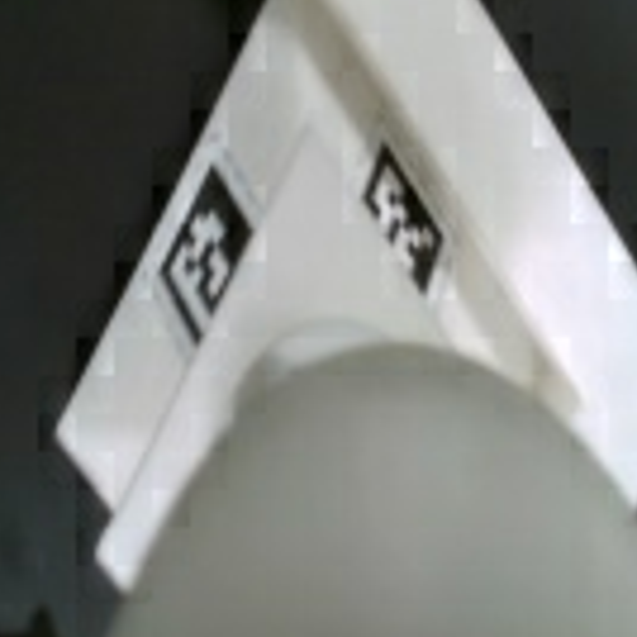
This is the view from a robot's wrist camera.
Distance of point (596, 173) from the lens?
193 mm
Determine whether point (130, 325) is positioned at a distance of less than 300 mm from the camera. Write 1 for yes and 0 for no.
1
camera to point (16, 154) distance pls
184 mm
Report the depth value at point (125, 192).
186 mm
